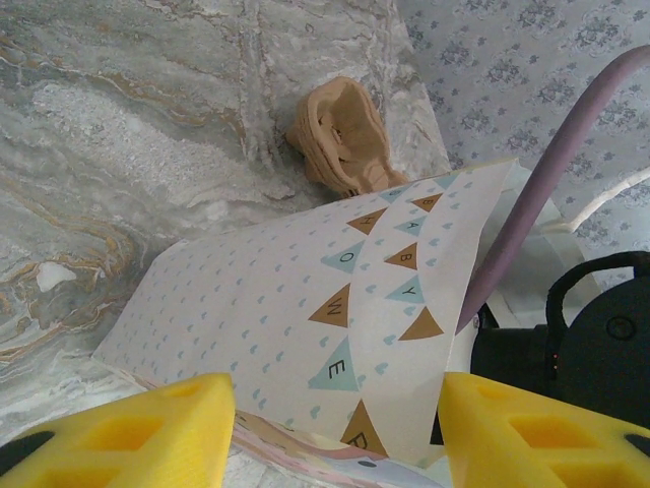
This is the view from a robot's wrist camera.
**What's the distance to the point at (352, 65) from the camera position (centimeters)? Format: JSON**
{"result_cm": 51.6}

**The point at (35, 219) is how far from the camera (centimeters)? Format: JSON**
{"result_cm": 25.6}

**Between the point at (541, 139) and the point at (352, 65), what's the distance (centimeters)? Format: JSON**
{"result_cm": 34.5}

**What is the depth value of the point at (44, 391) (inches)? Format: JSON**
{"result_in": 9.8}

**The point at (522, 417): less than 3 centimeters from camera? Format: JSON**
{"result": false}

